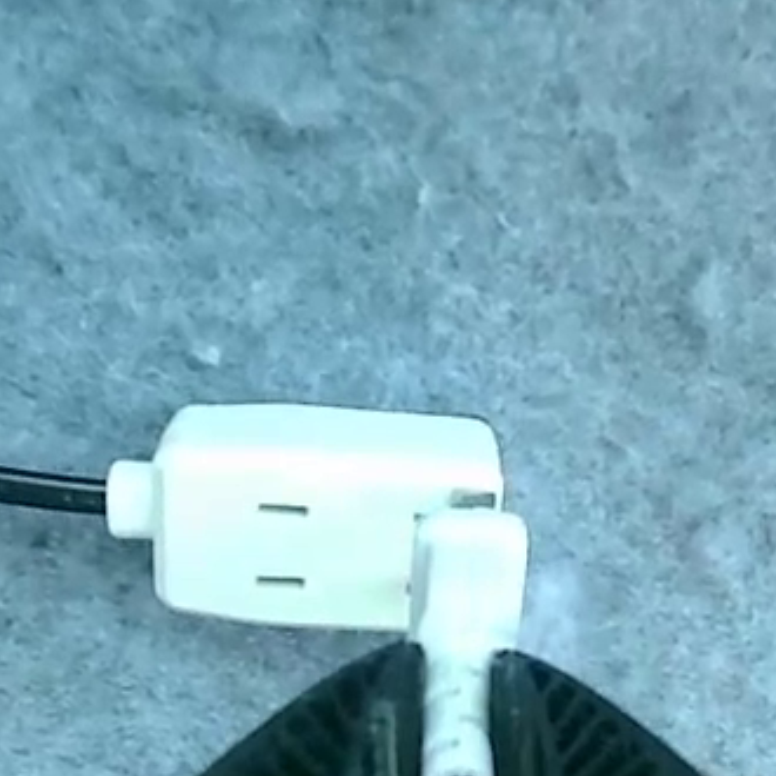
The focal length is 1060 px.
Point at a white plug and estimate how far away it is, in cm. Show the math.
Location: (281, 511)
Edges: (294, 623), (311, 405)
Size in the image = √((311 - 294)² + (623 - 405)²) = 219 px
Actual size ≈ 3.3 cm
Depth = focal length × actual size / size in the image = 1060 × 3.3 / 219 = 16.0 cm
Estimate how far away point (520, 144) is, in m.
0.150
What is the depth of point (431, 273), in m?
0.158
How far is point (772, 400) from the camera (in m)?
0.166
